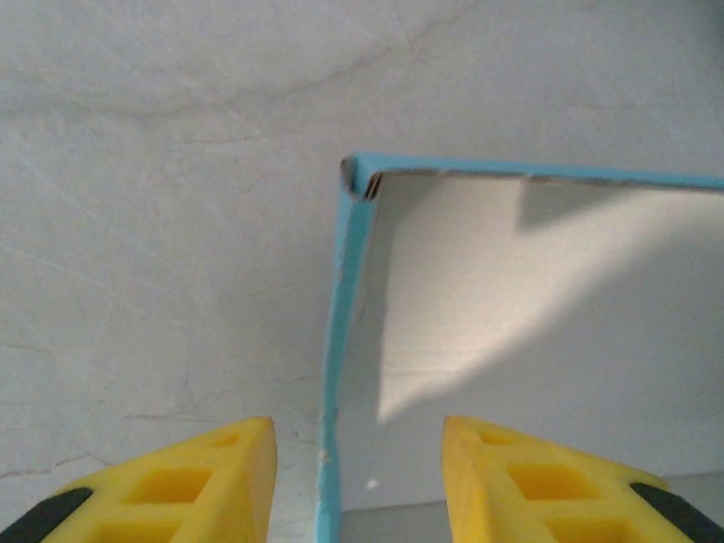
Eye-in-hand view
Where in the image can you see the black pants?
No black pants in view, so I can't say.
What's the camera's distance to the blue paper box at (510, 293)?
177mm.
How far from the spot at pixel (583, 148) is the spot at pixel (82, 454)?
227mm.
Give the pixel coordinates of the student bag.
I don't see any student bag in this image.
